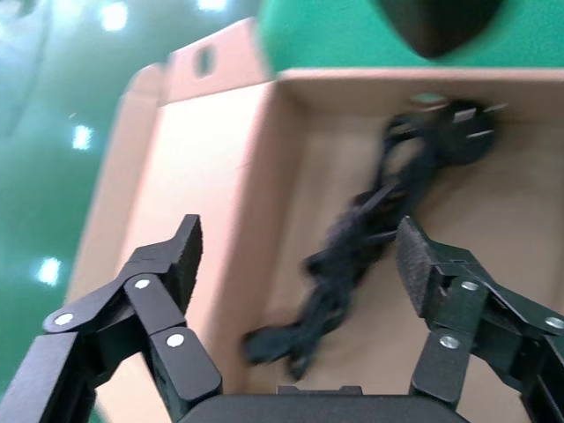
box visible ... Yes.
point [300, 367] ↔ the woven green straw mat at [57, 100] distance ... Not visible.
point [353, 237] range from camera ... 9 inches.
